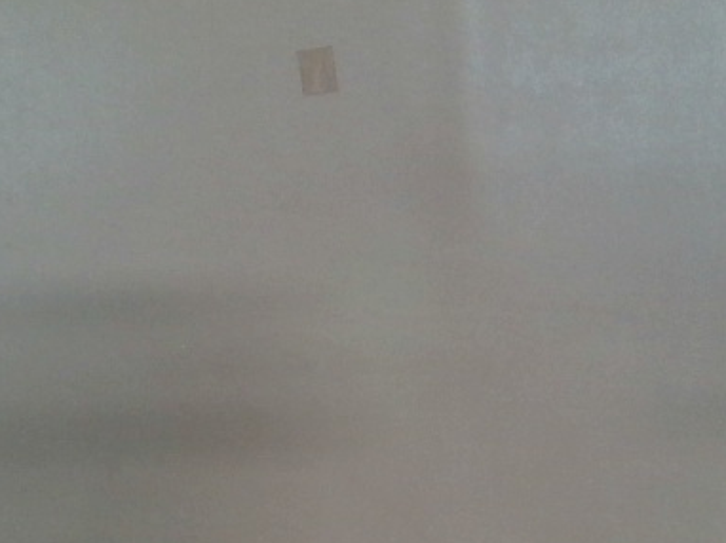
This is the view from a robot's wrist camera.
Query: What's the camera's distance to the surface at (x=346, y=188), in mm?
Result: 514 millimeters
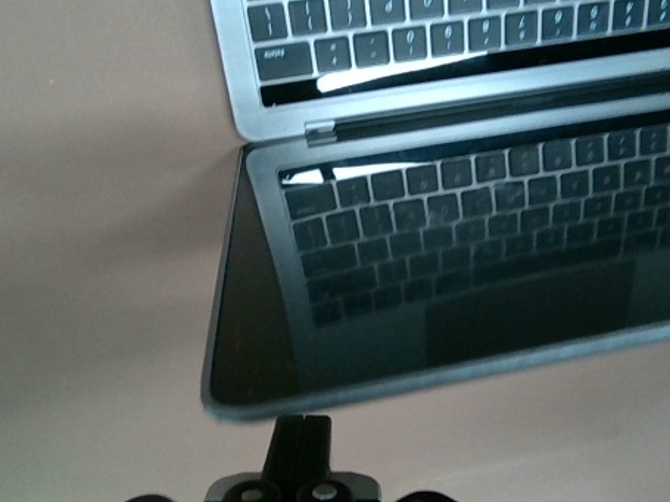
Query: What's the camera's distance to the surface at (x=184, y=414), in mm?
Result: 358 millimeters
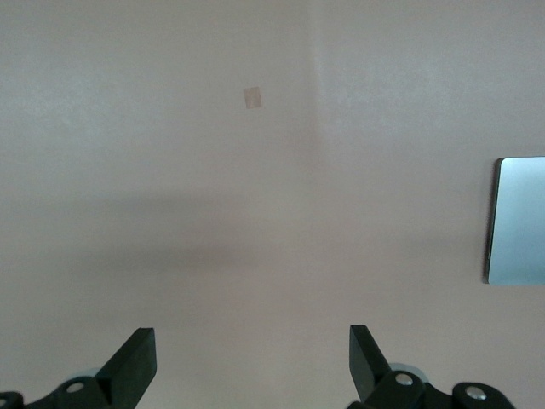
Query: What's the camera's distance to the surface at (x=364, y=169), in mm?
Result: 520 millimeters
